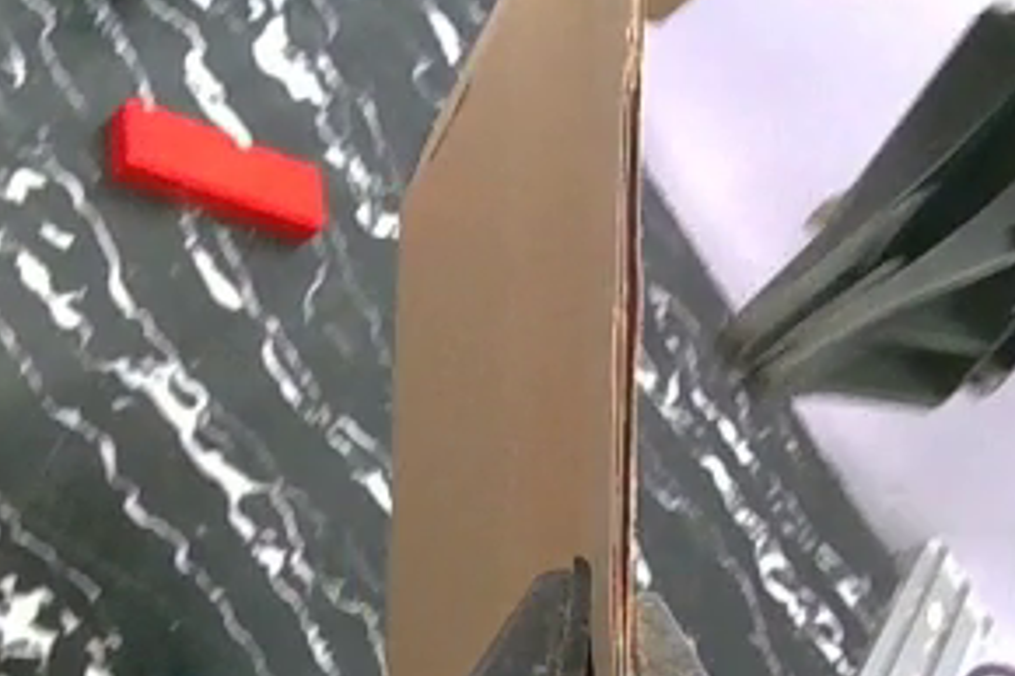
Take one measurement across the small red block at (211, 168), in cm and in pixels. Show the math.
Actual size ≈ 9.0 cm
Endpoints: (110, 135), (326, 207)
Size in the image = √((326 − 110)² + (207 − 135)²) = 228 px
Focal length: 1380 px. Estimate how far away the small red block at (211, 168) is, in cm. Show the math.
Distance = focal length × actual size / size in the image = 1380 × 9.0 / 228 = 54.5 cm
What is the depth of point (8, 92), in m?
0.47
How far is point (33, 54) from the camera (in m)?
0.49
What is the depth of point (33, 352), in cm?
44.3
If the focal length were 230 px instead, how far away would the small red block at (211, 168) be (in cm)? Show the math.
Distance = focal length × actual size / size in the image = 230 × 9.0 / 228 = 9.1 cm
